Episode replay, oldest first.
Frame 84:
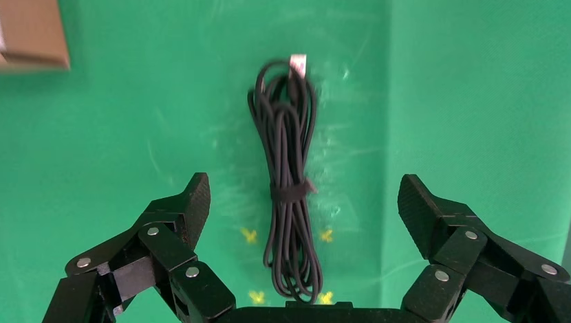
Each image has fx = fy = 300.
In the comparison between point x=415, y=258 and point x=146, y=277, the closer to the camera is point x=146, y=277.
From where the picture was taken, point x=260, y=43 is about 21.1 centimeters away.
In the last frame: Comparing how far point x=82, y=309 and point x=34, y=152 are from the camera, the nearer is point x=82, y=309.
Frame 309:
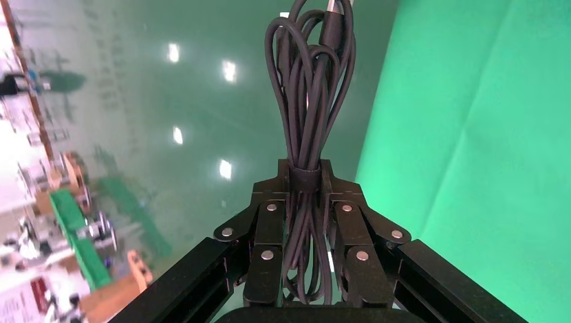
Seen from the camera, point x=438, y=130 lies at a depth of 32.4 centimeters.
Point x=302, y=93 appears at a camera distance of 14.1 centimeters.
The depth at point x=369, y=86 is 36.8 centimeters.
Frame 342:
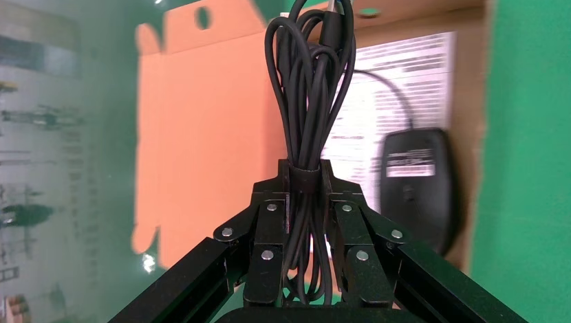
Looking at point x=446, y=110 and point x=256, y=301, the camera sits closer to point x=256, y=301.
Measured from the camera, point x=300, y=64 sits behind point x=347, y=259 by 4.4 centimeters.
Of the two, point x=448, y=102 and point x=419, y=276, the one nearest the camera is point x=419, y=276.
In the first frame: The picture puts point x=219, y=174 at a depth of 23.6 centimeters.
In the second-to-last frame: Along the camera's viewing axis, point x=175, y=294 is 8.2 centimeters out.
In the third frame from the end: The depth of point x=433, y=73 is 21.1 centimeters.
